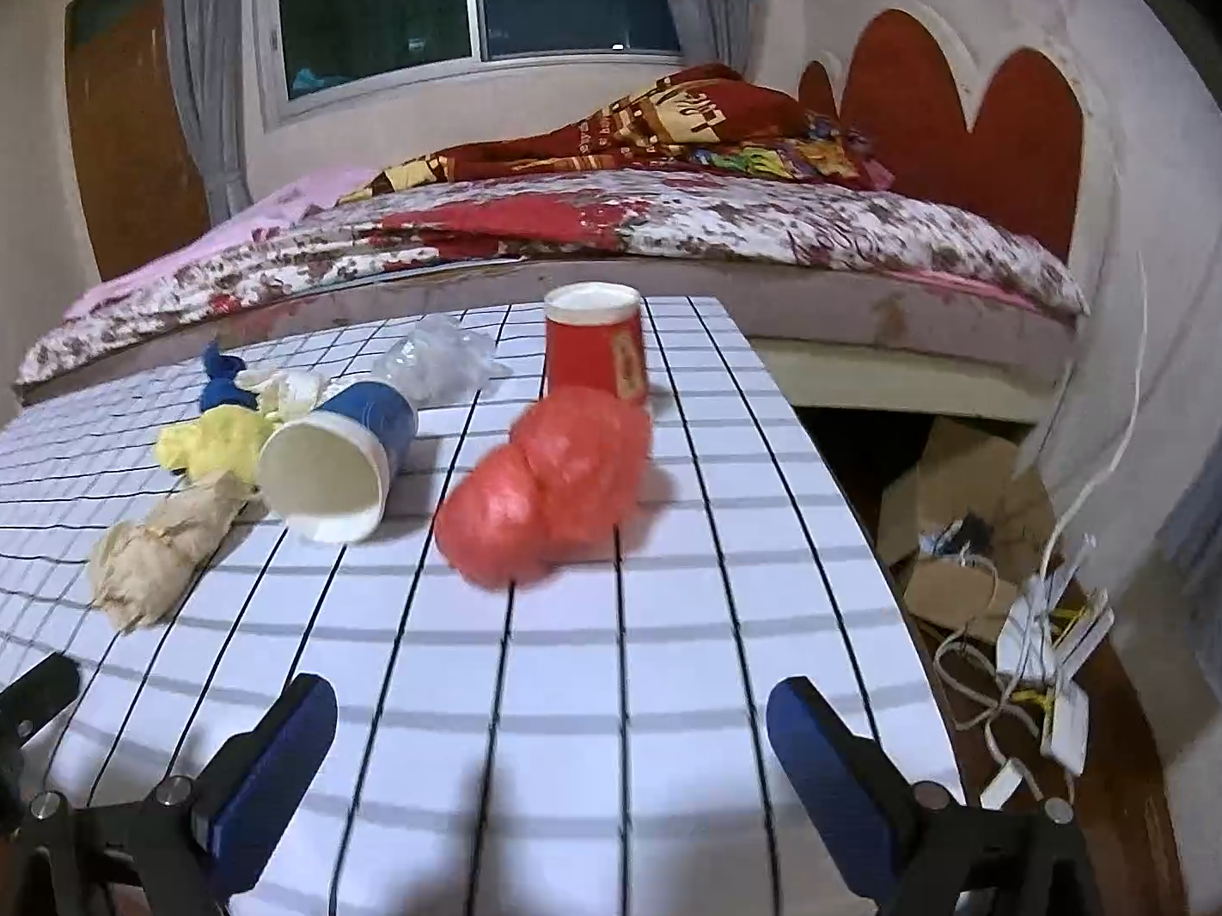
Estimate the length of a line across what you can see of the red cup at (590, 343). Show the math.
True size ≈ 5.5 cm
Opposite edges: (546, 343), (644, 343)
Size in pixels = 644 - 546 = 98 px
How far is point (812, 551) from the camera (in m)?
0.223
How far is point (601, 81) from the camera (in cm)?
140.9
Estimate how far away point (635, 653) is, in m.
0.196
